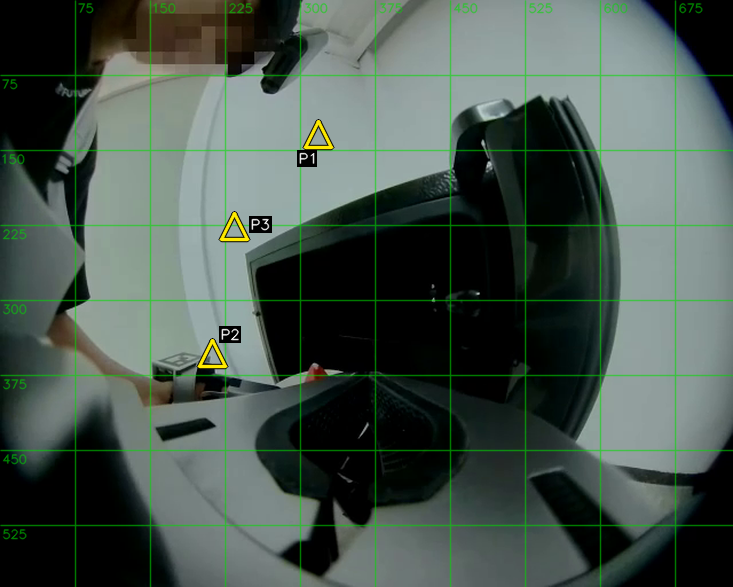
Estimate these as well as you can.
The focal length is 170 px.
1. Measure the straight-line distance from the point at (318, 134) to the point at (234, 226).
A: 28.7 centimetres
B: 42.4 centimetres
B
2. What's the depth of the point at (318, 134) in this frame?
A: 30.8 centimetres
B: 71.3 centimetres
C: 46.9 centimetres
C
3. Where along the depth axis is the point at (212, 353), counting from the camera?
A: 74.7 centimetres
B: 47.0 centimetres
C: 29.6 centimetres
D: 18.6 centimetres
B
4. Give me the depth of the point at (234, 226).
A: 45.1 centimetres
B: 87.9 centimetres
A
